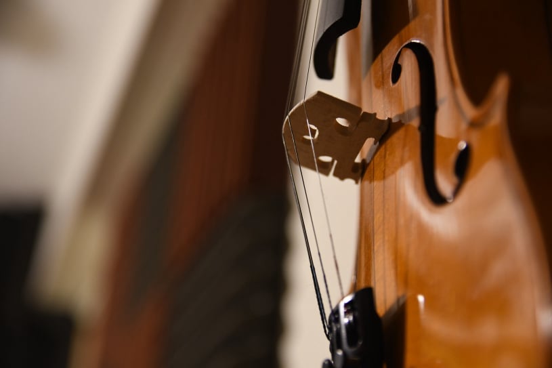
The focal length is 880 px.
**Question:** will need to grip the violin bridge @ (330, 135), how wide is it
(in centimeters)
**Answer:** 3.4 centimeters.

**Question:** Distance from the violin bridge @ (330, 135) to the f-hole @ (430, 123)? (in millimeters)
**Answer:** 42 millimeters.

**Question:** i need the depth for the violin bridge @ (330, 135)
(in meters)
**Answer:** 0.310 meters.

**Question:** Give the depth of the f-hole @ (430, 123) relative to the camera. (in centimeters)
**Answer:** 28.0 centimeters.

